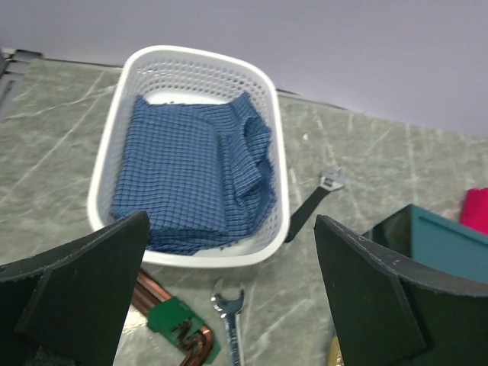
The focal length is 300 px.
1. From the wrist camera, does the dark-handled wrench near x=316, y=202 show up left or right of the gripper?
Right
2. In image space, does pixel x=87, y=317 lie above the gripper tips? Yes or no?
No
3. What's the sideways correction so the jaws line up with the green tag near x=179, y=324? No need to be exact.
Left: 7 cm
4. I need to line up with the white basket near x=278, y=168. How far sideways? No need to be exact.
Right: 5 cm
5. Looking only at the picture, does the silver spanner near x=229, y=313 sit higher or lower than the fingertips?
Lower
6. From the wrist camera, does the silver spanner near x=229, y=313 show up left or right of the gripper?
Left
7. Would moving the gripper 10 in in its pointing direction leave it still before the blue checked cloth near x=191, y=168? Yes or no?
No
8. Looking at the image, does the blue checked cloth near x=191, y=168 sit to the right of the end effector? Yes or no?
No
